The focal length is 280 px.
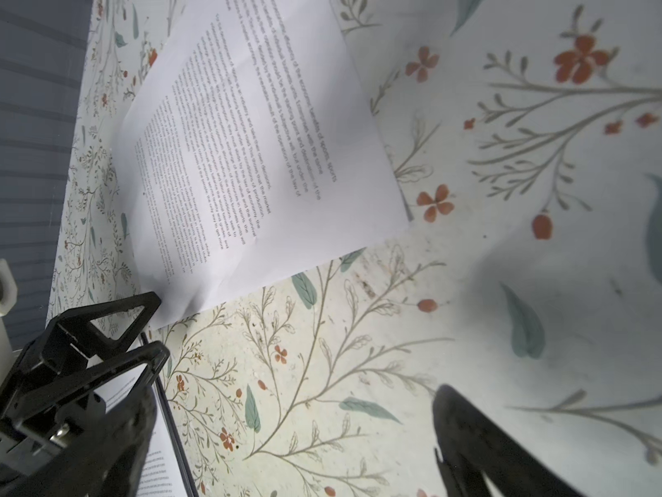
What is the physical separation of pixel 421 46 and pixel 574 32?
4.8 centimetres

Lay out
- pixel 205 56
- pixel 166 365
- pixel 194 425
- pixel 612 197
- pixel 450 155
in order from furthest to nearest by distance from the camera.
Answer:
1. pixel 166 365
2. pixel 194 425
3. pixel 205 56
4. pixel 450 155
5. pixel 612 197

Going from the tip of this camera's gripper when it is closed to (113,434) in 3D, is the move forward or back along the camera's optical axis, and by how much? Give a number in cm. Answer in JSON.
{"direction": "back", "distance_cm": 3.0}

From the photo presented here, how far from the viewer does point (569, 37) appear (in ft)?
0.32

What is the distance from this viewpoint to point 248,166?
7.17 inches

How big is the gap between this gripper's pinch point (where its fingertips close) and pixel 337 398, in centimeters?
7.7

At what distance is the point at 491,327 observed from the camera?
119 mm

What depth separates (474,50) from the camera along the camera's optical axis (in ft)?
0.37

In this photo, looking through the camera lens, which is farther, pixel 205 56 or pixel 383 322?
pixel 205 56

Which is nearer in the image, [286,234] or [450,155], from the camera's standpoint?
[450,155]

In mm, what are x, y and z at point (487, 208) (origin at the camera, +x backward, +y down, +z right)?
(-115, -15, 59)

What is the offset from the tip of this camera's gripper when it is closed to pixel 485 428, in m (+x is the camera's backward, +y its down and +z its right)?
(0.013, -0.003, 0.054)

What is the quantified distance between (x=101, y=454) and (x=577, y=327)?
0.15 metres

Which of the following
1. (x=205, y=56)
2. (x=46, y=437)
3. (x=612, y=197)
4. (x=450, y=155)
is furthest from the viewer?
(x=205, y=56)

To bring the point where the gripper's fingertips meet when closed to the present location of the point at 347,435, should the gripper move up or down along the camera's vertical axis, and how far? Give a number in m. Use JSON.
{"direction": "down", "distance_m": 0.050}

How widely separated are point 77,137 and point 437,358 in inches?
20.47

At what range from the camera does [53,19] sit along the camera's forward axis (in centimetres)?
30.5

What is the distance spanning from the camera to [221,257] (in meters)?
0.21

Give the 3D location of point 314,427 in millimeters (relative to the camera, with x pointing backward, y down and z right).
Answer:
(-174, 103, -11)

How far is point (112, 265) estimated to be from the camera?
33.3 cm

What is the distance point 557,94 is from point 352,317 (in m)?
0.12

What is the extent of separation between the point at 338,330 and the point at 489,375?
70 mm

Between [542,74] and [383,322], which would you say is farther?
[383,322]

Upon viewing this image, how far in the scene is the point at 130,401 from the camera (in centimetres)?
7.5

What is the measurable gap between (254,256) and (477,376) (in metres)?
0.14

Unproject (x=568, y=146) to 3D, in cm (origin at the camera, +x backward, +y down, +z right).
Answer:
(-10.2, -3.2, 7.7)

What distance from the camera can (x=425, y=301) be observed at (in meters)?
0.13
